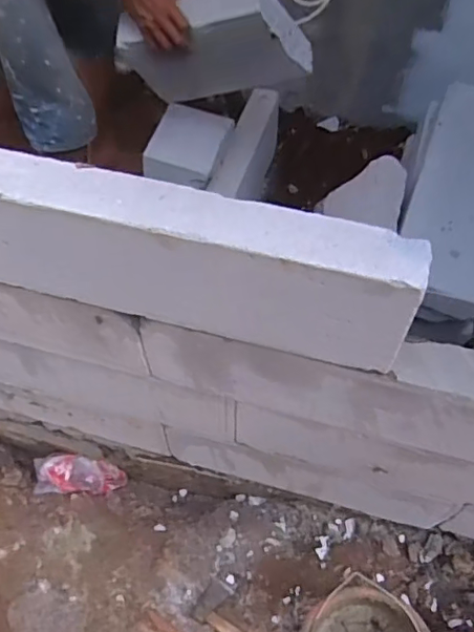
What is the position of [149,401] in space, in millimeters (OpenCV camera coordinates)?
(-165, 161, 1104)

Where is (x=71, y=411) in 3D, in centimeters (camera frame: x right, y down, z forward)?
(-35.6, 20.5, 125.7)

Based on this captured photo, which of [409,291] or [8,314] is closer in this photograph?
[409,291]

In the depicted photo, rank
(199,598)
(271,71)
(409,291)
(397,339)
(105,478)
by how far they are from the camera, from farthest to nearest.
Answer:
(271,71), (105,478), (199,598), (397,339), (409,291)

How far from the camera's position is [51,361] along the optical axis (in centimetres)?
108.1

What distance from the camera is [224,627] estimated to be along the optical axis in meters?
1.21

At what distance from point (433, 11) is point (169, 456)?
1.24 meters

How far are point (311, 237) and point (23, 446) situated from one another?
1.18m

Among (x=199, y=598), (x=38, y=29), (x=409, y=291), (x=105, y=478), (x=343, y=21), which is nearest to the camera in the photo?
(x=409, y=291)

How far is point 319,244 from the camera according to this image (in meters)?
0.67

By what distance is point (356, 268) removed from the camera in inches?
25.56

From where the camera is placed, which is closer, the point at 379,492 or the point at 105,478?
the point at 379,492

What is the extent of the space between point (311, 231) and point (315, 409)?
1.135 ft

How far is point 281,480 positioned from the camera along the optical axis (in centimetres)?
120.6

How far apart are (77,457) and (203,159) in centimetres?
76.0

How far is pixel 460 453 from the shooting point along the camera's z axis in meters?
0.92

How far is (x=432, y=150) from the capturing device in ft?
4.37

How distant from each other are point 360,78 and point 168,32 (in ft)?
2.46

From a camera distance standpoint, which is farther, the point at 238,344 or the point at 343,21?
the point at 343,21

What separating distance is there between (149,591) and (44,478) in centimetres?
37.2

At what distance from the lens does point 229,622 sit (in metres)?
1.21

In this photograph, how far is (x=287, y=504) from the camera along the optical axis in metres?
1.37

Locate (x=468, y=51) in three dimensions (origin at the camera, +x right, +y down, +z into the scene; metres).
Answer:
(0.590, -0.671, 1.592)
